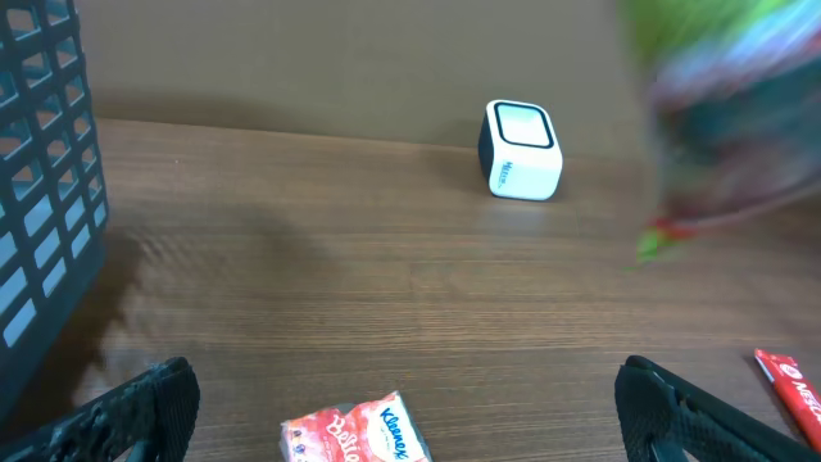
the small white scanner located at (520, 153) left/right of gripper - Right.
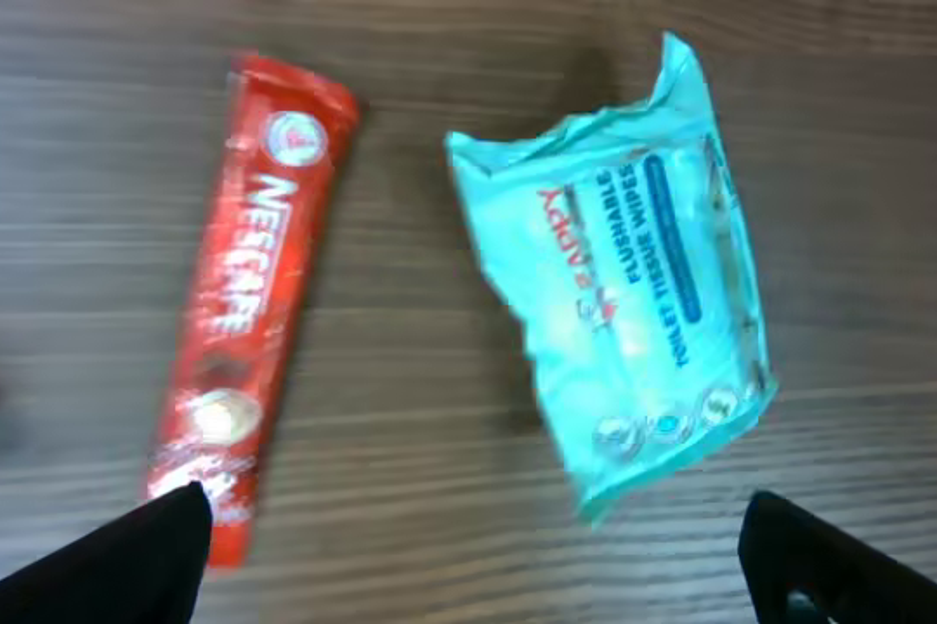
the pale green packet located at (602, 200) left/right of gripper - Right.
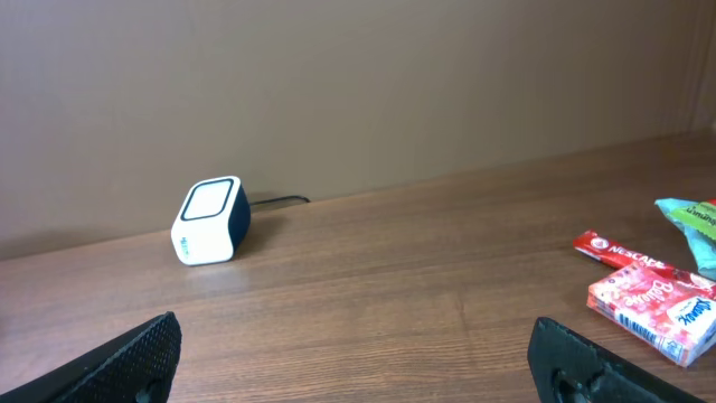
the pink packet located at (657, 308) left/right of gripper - Right.
